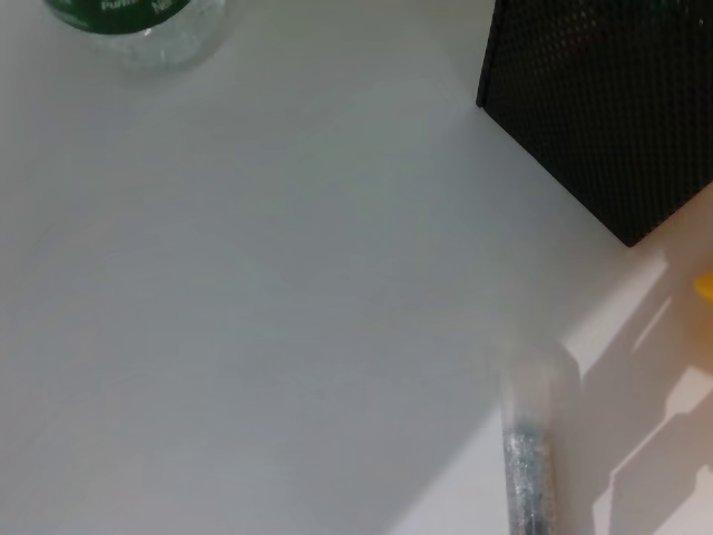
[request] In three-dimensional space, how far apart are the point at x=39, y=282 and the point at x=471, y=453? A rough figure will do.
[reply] Approx. 15 centimetres.
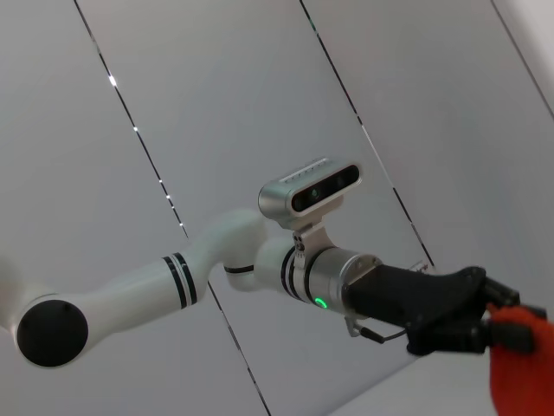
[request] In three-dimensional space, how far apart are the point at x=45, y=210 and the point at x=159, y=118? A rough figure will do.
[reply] Approx. 26 centimetres.
